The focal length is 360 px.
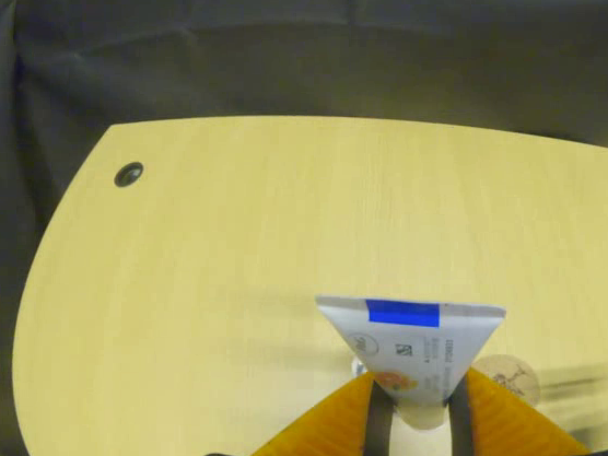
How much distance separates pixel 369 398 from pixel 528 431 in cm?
6.0

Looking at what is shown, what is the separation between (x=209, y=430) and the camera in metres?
0.344

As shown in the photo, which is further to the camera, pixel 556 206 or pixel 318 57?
pixel 318 57

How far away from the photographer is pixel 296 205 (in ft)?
1.768

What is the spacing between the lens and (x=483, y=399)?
102 mm

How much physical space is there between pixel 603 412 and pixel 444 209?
423 millimetres

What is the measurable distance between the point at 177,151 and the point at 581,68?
827mm

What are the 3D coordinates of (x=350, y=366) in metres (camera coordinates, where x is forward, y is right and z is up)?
(0.377, 0.045, -0.183)

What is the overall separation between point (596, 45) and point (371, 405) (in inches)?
29.91

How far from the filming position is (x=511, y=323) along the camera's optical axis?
37.5 centimetres

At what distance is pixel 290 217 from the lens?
524 mm

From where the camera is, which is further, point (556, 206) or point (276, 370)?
point (556, 206)

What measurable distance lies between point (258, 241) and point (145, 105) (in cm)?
59.6

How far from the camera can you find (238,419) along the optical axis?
1.148 feet

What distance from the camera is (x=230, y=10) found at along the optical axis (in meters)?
0.571

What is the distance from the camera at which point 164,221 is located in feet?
1.797

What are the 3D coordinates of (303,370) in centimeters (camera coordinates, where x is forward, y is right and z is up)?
(38.1, -1.1, -18.6)

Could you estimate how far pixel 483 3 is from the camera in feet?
1.455

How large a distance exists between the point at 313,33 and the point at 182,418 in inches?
28.78

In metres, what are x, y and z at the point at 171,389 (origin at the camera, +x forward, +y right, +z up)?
(0.379, -0.186, -0.221)
